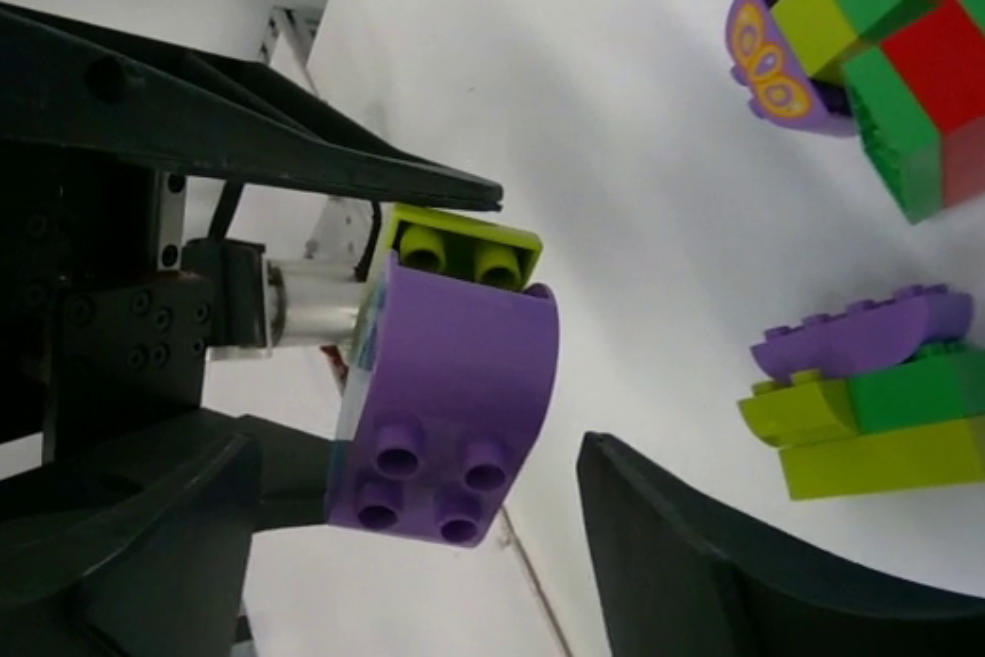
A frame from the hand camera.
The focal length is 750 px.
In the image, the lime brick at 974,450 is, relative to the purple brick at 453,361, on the right.
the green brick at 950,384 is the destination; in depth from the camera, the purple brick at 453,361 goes farther
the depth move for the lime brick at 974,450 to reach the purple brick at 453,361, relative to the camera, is closer
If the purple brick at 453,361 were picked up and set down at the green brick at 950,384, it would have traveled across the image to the right.
